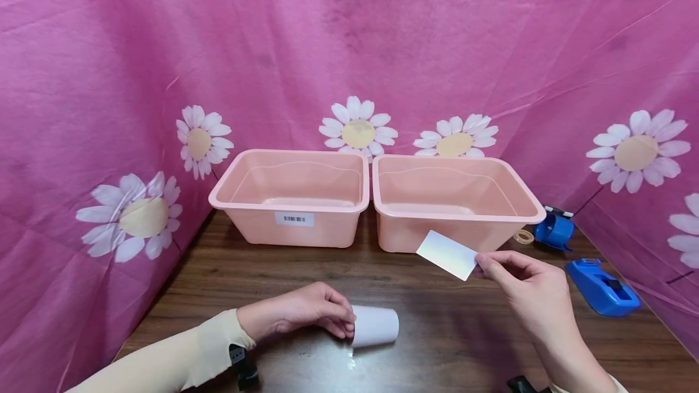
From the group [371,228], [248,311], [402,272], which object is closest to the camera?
[248,311]

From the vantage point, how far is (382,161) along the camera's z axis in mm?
638

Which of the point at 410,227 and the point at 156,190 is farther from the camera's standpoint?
the point at 410,227

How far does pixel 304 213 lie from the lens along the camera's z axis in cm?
51.1

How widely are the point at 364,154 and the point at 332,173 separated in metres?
0.108

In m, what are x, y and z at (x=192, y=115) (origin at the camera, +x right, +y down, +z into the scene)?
(-0.318, -0.190, 0.528)

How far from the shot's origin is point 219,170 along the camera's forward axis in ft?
2.176

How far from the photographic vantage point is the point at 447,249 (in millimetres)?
379

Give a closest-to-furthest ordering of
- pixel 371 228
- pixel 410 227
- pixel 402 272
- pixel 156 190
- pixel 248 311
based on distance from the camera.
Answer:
1. pixel 248 311
2. pixel 156 190
3. pixel 410 227
4. pixel 402 272
5. pixel 371 228

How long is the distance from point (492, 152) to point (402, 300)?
1.429 ft

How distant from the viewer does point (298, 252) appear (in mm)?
606

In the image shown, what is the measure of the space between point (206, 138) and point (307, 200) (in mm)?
309

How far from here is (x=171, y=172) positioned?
18.00 inches

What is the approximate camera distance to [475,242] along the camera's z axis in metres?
0.519

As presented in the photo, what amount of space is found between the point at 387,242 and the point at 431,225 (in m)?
0.119

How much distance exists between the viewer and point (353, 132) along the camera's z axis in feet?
1.938

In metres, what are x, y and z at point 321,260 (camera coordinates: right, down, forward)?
(-0.052, 0.165, 0.589)

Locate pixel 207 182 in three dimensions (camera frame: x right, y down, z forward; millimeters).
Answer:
(-338, -40, 621)

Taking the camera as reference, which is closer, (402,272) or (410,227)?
(410,227)

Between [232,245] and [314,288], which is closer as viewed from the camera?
[314,288]

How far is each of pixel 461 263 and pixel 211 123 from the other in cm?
59.6

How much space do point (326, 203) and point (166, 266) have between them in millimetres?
410

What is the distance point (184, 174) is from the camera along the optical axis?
507 millimetres
